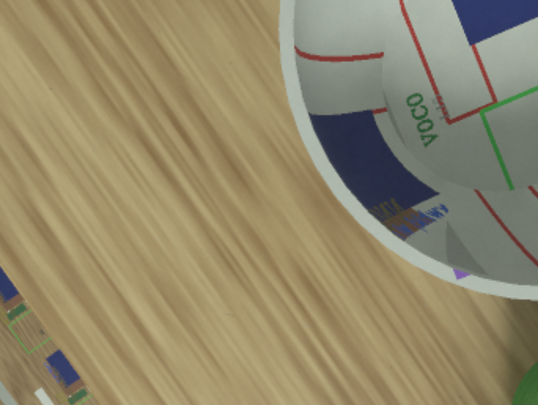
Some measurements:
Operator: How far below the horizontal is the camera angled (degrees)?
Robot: 85
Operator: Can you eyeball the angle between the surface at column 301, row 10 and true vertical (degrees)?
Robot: 15
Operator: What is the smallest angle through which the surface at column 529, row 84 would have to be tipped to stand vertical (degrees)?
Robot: 90
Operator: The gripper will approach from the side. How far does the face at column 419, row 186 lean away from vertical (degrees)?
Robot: 36
